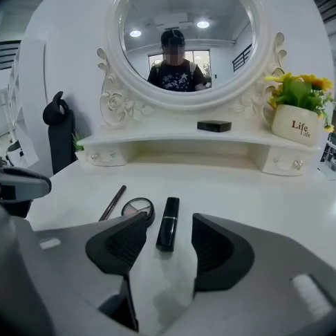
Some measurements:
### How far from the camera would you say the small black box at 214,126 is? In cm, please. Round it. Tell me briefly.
About 20 centimeters.

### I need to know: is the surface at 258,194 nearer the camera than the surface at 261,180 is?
Yes.

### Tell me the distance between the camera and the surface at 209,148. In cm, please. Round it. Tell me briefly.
Close to 31 centimeters.

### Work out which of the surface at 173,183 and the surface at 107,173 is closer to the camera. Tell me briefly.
The surface at 173,183 is the nearer one.

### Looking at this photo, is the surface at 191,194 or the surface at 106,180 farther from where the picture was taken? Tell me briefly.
The surface at 106,180 is more distant.

